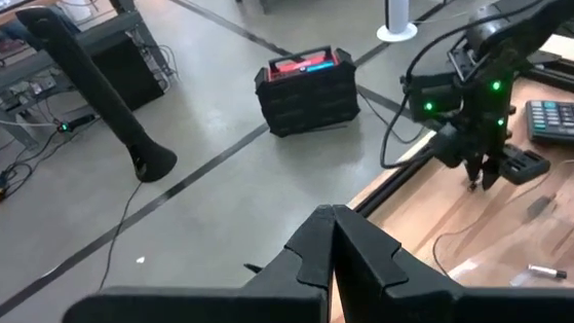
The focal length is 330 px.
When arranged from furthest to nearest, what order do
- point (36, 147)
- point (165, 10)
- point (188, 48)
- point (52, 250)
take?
point (165, 10), point (188, 48), point (36, 147), point (52, 250)

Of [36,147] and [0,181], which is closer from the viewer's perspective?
[0,181]

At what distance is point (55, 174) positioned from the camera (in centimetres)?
256.4

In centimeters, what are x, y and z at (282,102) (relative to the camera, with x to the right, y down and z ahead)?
(-2.0, -34.5, 195.6)

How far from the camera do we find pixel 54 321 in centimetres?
170.5

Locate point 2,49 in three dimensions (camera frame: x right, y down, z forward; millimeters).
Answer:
(-2625, -1031, 3210)

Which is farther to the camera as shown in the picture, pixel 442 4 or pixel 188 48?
pixel 188 48

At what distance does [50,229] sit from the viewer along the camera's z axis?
2169 millimetres

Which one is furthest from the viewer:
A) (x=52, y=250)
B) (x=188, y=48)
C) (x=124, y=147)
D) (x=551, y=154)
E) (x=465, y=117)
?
(x=188, y=48)

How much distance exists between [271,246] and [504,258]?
130.8 cm

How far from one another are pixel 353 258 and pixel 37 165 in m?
3.281

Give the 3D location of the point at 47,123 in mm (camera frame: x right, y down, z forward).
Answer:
(-2073, -326, 2984)

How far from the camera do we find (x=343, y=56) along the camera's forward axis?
6.068 ft

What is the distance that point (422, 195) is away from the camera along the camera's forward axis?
561 mm

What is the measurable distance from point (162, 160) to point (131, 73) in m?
0.923

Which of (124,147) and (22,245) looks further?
(124,147)

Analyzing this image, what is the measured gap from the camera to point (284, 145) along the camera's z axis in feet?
7.041

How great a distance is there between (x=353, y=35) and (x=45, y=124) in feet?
9.161

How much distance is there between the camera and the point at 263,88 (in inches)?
73.90

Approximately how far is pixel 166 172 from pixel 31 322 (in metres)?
1.033

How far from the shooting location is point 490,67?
1.246 feet

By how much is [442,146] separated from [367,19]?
2.921 m

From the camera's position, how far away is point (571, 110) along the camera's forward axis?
0.578m
